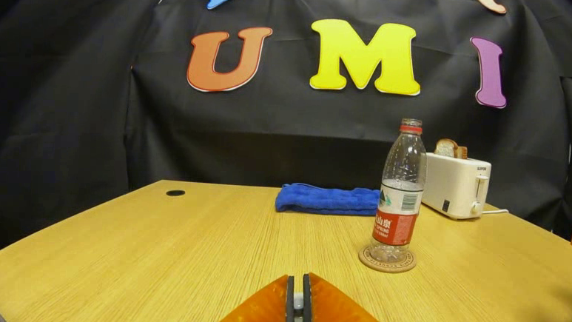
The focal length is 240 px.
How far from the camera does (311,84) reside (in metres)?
0.682

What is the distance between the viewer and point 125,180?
2.476 feet

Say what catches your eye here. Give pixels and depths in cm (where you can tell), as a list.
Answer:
- coaster [388,259]: 27.7 cm
- water bottle [398,195]

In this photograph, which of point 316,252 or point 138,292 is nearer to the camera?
point 138,292

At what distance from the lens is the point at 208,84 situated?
0.741 m

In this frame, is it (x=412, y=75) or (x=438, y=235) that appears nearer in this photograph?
(x=438, y=235)

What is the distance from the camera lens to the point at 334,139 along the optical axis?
0.663 m

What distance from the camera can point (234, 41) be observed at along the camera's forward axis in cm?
73.5

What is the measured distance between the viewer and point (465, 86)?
561 millimetres

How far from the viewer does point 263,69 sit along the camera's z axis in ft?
2.334

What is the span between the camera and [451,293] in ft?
0.612

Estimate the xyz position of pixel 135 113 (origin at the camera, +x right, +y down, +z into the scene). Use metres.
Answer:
(-0.581, -0.221, 0.761)

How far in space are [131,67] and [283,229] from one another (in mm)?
912

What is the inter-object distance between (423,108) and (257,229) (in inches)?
23.59

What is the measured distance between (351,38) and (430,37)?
27.6cm

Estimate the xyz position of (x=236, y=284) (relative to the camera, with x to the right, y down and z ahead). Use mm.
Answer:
(-58, 156, 228)

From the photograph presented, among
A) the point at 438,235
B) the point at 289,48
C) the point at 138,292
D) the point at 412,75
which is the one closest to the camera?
the point at 138,292

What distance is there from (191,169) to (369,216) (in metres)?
0.591
